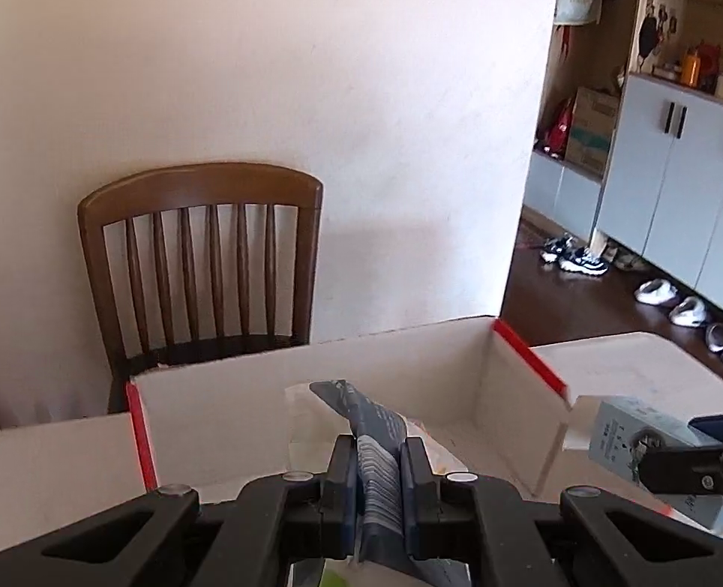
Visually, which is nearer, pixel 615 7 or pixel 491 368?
pixel 491 368

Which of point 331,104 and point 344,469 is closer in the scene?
point 344,469

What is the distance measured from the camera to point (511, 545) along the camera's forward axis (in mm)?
74

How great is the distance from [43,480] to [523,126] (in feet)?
3.928

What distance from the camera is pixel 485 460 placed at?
0.441m

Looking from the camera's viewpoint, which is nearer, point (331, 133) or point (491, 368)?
point (491, 368)

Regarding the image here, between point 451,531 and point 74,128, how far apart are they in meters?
0.984

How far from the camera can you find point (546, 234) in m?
2.896

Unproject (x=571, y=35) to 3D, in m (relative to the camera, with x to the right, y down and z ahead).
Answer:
(1.122, -1.408, 2.667)

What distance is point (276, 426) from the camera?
1.286 feet

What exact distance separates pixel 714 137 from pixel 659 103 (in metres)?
0.327

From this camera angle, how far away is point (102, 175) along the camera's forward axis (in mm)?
923

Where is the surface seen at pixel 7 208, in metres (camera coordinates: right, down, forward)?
(-0.642, -0.161, 0.868)

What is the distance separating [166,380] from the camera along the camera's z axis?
0.338 m

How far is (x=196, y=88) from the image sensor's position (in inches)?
36.31

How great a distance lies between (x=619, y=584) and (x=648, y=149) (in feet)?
8.486

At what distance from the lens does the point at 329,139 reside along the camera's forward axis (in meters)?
1.075
